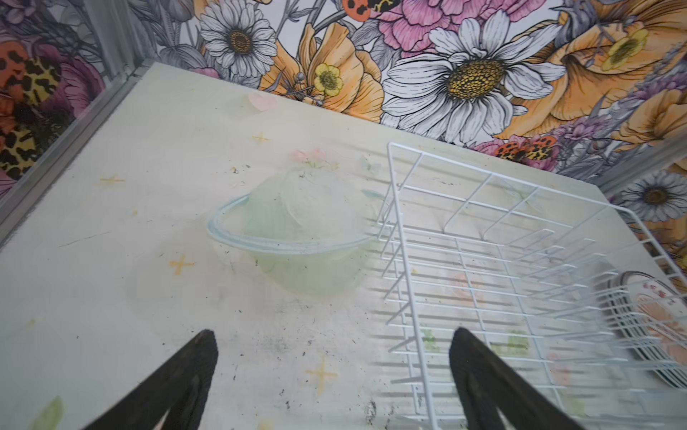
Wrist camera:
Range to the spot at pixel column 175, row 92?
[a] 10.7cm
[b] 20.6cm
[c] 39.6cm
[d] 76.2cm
[c]
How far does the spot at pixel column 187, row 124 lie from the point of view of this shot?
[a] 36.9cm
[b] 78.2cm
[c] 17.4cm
[a]
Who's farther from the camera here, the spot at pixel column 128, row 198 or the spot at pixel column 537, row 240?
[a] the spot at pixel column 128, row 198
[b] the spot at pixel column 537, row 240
[b]
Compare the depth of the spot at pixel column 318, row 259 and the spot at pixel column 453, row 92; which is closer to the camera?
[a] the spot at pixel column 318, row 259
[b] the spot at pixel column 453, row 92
[a]
